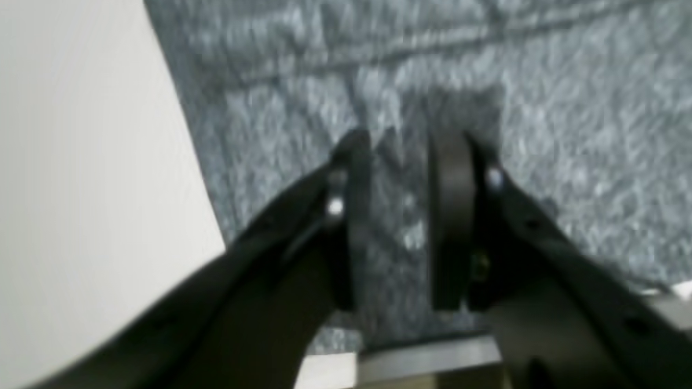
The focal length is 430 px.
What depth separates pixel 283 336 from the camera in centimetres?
8.5

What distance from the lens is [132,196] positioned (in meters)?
0.239

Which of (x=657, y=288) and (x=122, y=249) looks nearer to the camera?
(x=657, y=288)

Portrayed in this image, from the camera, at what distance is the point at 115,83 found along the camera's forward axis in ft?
0.780

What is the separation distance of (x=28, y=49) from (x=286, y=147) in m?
0.184

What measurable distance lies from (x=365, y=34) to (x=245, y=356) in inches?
5.13

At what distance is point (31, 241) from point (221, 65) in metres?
0.179

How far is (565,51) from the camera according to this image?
0.441 ft

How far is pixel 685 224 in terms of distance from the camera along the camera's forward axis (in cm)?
12.0

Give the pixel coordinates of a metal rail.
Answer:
(426, 358)

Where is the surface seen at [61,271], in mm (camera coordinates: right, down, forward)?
(-161, 45, 273)

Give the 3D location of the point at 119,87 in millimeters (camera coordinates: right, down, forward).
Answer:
(-113, -55, 237)

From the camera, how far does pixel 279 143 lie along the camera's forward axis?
0.630 ft

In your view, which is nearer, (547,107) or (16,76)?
(547,107)

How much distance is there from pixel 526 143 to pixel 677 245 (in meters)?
0.058

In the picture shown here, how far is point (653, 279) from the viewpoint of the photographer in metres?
0.125

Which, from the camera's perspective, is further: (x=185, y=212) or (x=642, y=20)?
(x=185, y=212)

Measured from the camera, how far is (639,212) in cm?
12.6
